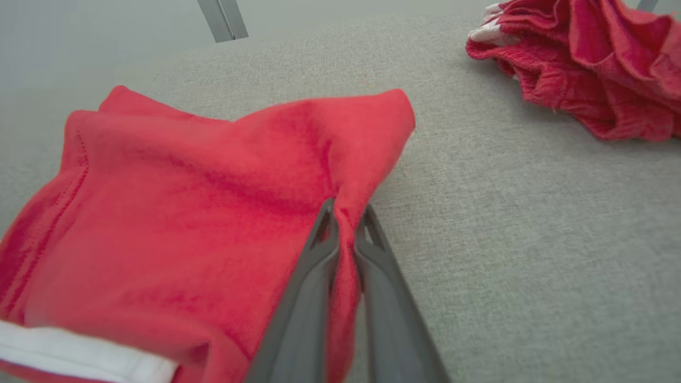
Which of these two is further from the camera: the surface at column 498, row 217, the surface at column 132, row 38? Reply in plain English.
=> The surface at column 132, row 38 is the farther one.
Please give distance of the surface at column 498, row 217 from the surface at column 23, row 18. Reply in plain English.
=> Best guess: 92.7 cm.
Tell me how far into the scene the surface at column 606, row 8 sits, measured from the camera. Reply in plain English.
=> Around 13.7 cm.
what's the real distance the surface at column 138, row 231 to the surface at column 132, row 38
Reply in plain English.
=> About 68.5 cm apart.
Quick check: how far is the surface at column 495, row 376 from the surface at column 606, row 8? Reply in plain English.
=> Approximately 18.1 cm.
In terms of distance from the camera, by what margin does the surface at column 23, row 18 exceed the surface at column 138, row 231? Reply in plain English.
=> About 40.6 cm further away.
